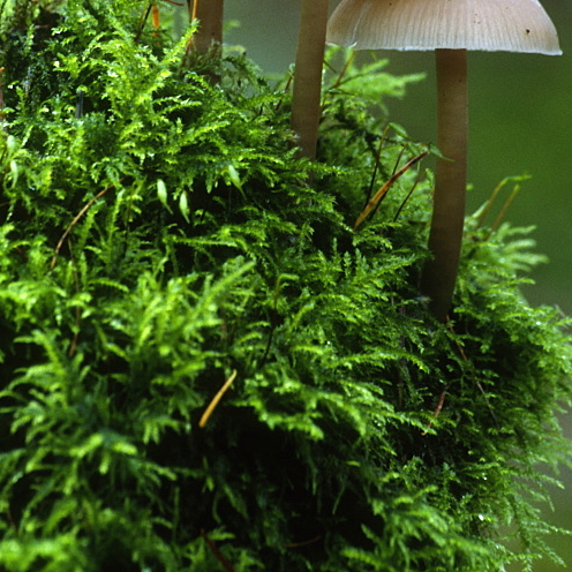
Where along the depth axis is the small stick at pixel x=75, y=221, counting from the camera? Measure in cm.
14.1 cm

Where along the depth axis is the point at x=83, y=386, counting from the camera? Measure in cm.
12.7 cm

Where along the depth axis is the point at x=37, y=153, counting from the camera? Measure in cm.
14.8 cm

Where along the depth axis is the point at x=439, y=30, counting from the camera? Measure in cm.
15.7 cm

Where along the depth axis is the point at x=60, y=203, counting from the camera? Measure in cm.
14.5 cm

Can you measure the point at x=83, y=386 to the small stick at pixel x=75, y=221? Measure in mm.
22 mm

